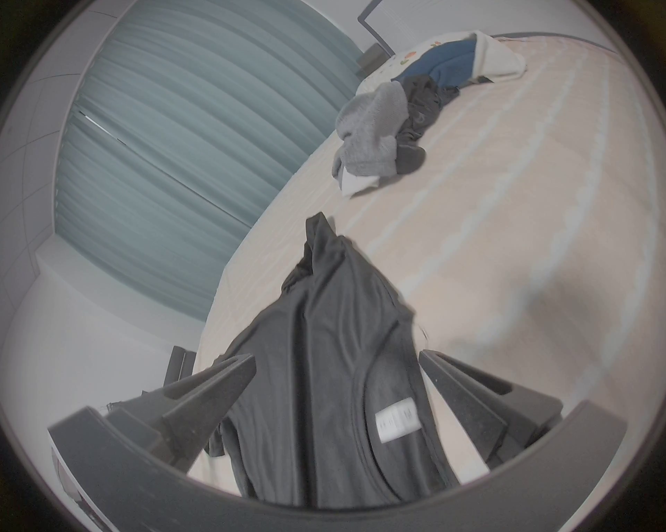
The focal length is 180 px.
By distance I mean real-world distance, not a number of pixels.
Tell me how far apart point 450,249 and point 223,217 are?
5.500ft

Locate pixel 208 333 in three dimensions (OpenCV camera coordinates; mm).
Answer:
(-589, 321, 714)

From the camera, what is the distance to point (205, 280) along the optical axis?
1.722m

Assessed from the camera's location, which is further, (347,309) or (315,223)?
(315,223)

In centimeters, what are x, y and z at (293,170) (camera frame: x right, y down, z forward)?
(-31.0, -75.3, 130.0)

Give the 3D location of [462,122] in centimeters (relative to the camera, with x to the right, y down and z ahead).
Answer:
(20.6, -22.8, 19.8)

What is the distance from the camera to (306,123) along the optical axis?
1.105 m

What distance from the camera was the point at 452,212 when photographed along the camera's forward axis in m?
0.159

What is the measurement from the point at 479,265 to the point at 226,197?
1.637 metres

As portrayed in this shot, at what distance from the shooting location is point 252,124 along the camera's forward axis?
3.355 ft

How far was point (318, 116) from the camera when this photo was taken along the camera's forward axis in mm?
1089

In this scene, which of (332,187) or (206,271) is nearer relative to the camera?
(332,187)

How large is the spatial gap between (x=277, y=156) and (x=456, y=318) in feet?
4.896

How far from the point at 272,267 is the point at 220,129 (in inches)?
51.72

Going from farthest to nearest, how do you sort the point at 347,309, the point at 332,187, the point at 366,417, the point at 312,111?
the point at 312,111 → the point at 332,187 → the point at 347,309 → the point at 366,417

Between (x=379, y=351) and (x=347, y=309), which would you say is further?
(x=347, y=309)

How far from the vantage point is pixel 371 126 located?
0.206m

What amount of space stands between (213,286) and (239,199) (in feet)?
3.519

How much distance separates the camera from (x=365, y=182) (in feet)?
0.863

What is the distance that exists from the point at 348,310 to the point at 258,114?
4.882ft

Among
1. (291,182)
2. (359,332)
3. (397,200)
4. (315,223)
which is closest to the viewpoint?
(359,332)

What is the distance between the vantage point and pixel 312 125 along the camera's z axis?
3.684ft

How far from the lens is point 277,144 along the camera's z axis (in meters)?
1.157
